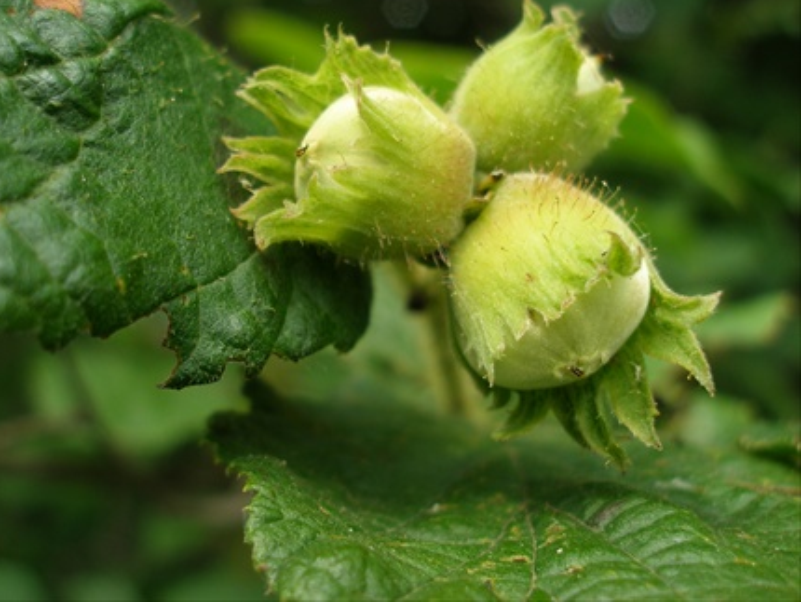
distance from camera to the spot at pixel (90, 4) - 152 mm
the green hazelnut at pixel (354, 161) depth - 154 mm
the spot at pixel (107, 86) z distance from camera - 150 mm
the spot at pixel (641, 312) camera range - 153 mm
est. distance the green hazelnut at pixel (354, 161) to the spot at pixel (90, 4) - 29 mm
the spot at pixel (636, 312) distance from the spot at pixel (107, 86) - 54 mm
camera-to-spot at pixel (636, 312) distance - 152 mm
